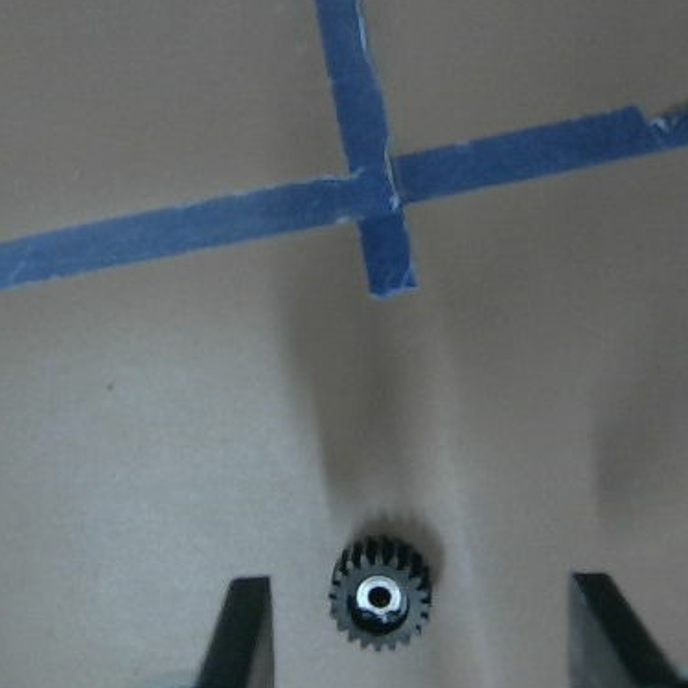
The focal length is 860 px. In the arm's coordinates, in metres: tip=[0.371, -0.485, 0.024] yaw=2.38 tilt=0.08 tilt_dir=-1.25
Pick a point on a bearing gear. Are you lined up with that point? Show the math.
Bearing gear: at (378, 598)
Where the gripper would land: (418, 578)
Error right in the image ≈ -0.008 m
Error up in the image ≈ -0.005 m
Image right, in the arm's axes = (cos(yaw), sin(yaw)) = (cos(2.38), sin(2.38)) = (-0.724, 0.690)
Image up, in the arm's axes = (-sin(yaw), cos(yaw)) = (-0.690, -0.724)
Move = error right × image right + error up × image up = -0.008 × (-0.724, 0.690) + (-0.005) × (-0.690, -0.724) = (0.009, -0.002) m
Goal = tip + move = (0.371, -0.485) + (0.009, -0.002) = (0.380, -0.487) m
Length of the move = √(0.009² + (-0.002)²) = 0.009 m
Lined up (within 0.02 m)? 0.009 < 0.02, so yes
